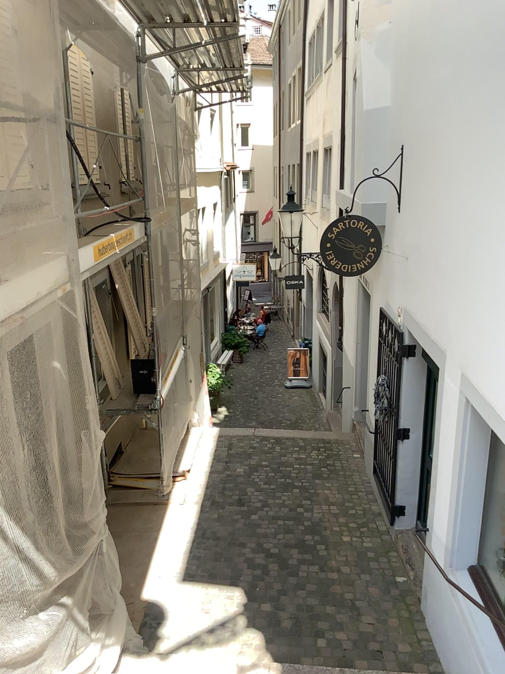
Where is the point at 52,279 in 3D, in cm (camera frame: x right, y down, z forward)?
(-107, -30, 298)

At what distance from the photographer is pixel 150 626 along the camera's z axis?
4.37m

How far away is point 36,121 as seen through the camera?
274 cm

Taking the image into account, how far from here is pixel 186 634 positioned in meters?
4.32

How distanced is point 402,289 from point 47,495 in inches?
131

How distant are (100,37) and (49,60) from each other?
1.46 m

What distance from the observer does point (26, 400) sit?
2619mm

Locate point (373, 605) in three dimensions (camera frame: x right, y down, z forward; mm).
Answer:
(999, 2250, 4668)

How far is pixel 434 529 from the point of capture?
4.20m

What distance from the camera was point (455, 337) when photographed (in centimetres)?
360

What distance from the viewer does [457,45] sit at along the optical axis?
11.4ft

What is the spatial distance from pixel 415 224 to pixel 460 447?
6.00ft

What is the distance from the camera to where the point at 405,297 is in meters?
4.83

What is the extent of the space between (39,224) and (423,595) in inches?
151

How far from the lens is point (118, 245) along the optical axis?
15.4ft

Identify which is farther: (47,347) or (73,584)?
(73,584)

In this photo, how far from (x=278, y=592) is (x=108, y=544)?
164cm

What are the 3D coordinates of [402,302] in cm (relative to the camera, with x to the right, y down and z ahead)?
(130, -28, 491)

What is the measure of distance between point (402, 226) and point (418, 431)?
1759mm
